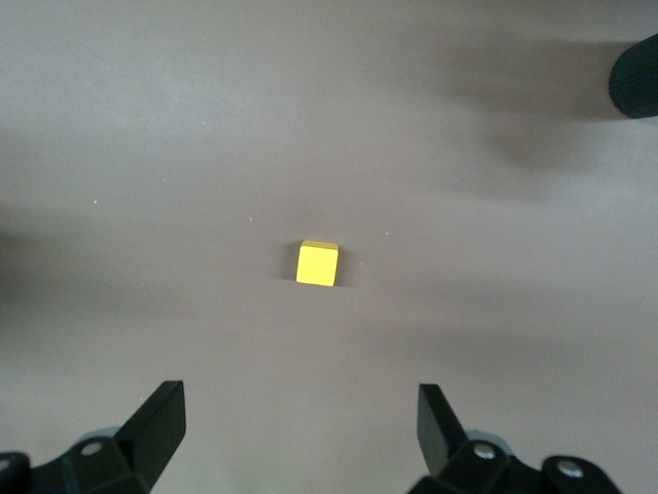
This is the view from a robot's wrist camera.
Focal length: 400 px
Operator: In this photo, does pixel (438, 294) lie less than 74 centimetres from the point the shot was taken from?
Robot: yes
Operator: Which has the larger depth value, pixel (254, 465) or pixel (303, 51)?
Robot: pixel (254, 465)
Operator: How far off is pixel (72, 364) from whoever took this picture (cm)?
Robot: 60.4 centimetres
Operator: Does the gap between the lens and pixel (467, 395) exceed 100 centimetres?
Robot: no
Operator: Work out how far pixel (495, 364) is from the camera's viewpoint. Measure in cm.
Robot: 59.3 centimetres
